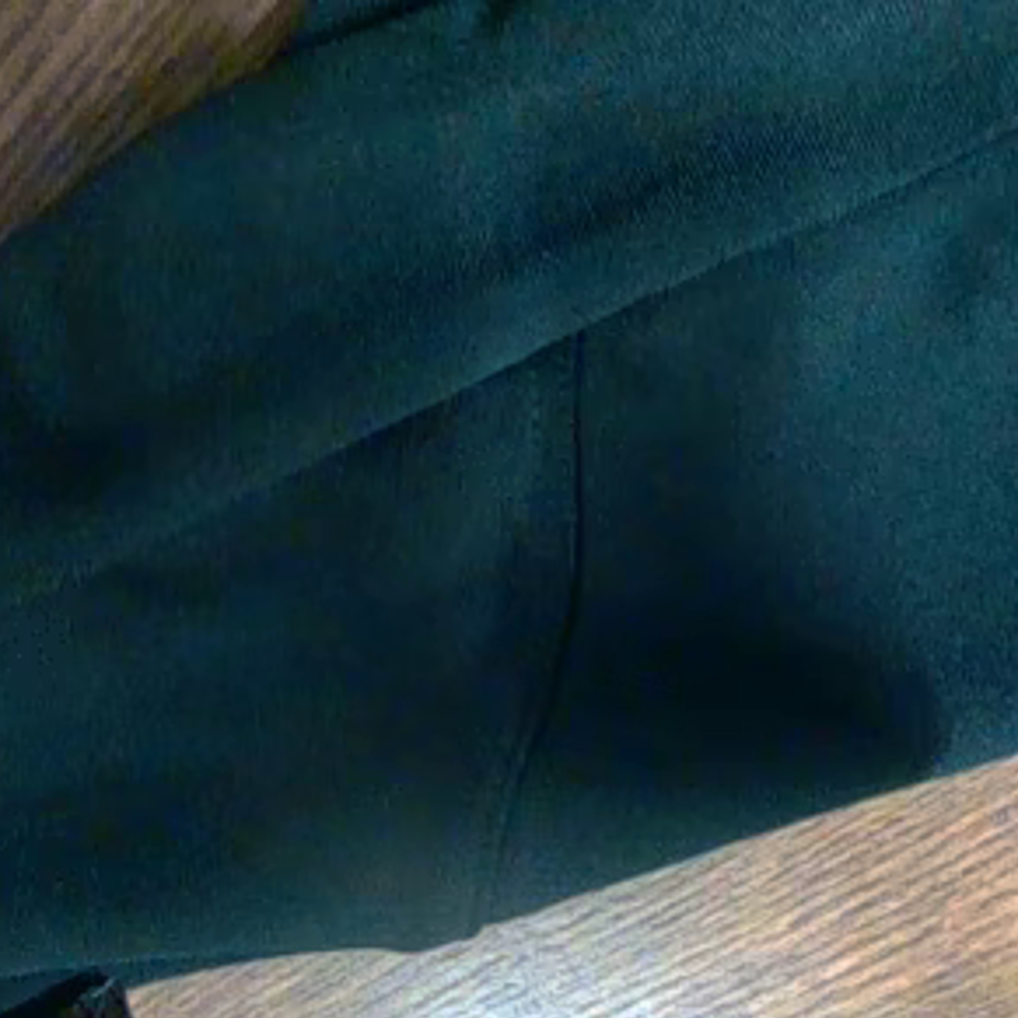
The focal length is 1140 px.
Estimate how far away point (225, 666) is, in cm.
15.3
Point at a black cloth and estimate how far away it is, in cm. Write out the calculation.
Pixel: (578, 456)
Edge pixels: (234, 92), (468, 931)
Size in the image = √((468 - 234)² + (931 - 92)²) = 871 px
Actual size ≈ 11.1 cm
Depth = focal length · actual size / size in the image = 1140 · 11.1 / 871 = 14.5 cm
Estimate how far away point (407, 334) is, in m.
0.127
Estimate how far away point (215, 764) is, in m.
0.160
